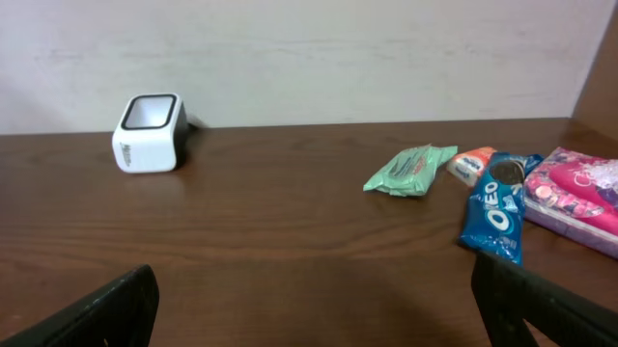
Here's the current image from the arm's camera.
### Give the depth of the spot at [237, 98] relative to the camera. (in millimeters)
575 millimeters

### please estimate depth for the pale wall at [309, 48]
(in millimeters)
532 millimeters

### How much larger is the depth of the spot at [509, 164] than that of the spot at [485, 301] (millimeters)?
305 millimeters

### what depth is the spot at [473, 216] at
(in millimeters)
345 millimeters

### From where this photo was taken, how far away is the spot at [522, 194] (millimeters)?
355 millimeters

